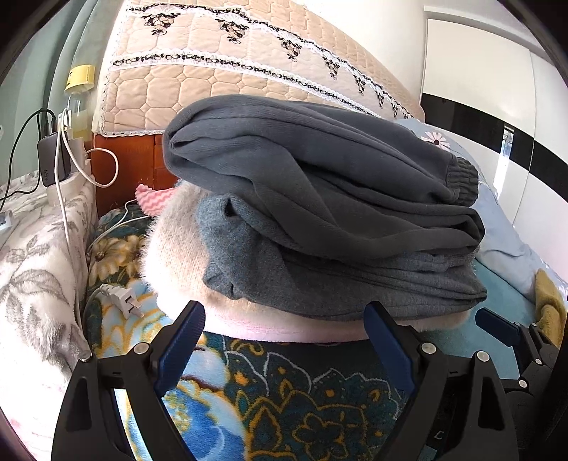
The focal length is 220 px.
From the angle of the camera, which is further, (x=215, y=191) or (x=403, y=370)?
(x=215, y=191)

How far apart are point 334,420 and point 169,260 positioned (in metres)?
0.172

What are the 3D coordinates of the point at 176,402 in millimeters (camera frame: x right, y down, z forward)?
(-80, 120, 117)

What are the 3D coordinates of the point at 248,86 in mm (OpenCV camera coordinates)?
(-74, -344, 384)

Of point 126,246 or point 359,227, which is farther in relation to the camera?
point 126,246

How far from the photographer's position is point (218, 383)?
0.465 feet

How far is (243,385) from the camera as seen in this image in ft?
0.476

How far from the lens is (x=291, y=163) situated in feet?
0.328

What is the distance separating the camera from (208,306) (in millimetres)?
135

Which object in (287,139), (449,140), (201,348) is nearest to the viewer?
(287,139)

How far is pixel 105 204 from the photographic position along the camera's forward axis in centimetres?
33.8

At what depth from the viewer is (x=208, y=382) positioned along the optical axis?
14.0cm

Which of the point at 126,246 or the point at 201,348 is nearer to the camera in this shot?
the point at 201,348

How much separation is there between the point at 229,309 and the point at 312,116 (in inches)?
4.98

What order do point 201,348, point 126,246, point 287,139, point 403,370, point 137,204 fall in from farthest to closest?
point 137,204
point 126,246
point 201,348
point 287,139
point 403,370

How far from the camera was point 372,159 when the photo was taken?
10.9 centimetres

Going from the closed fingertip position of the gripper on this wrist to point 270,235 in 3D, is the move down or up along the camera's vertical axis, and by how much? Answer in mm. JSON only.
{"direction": "up", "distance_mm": 39}

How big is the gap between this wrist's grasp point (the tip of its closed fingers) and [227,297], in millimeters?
35

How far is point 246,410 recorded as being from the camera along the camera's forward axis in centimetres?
12.6

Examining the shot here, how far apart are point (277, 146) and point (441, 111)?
1.997 m

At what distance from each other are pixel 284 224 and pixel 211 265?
48mm

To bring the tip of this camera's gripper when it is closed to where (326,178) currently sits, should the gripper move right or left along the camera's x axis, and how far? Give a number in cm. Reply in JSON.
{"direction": "right", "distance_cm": 2.5}

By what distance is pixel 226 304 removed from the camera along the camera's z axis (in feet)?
0.446

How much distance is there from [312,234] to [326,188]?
0.100 feet

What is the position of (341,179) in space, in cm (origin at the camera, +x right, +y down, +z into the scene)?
(3.4, -3.7, 12.0)

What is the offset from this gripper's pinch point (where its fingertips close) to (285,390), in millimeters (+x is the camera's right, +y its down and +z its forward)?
(3, 85, 17)

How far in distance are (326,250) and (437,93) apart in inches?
81.69
